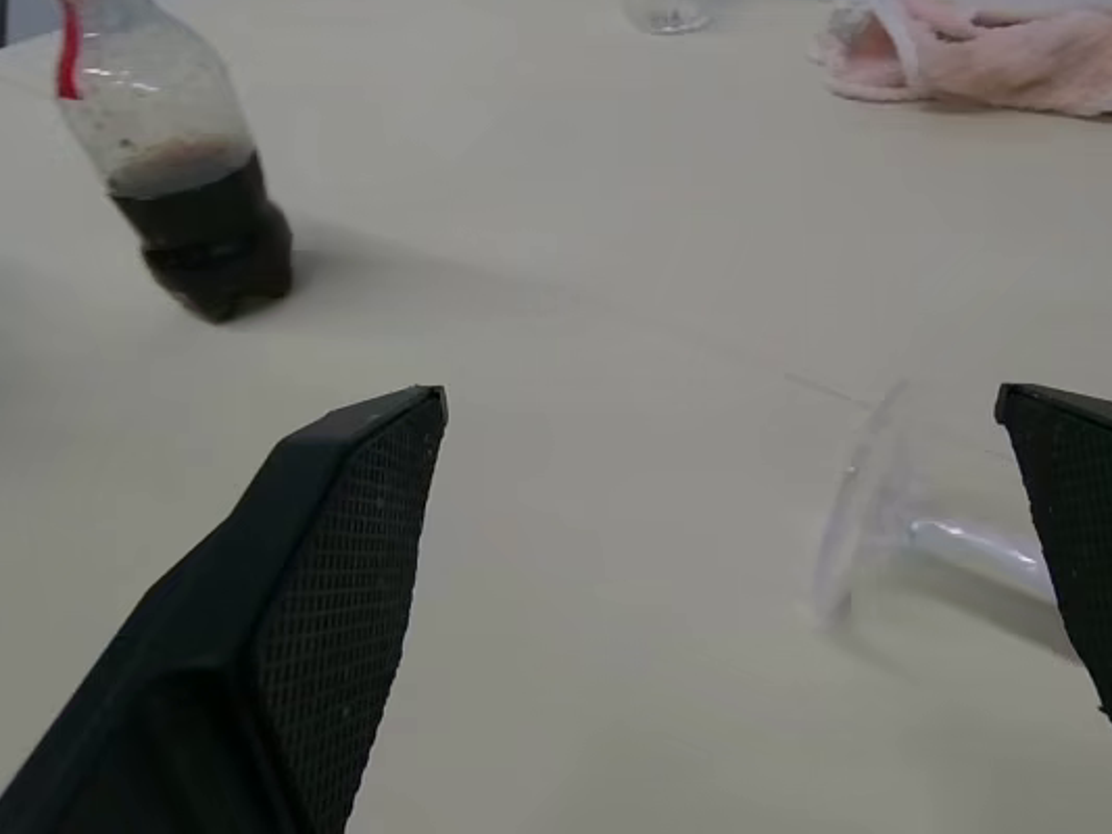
Does the drink near (218, 240) surpass 8.2 centimetres in width?
=> no
Let me know the depth of the bottle. Report lengths in cm.
=> 31 centimetres
What's the range from the camera to the drink near (218, 240)? Report lengths in cm.
=> 35 centimetres
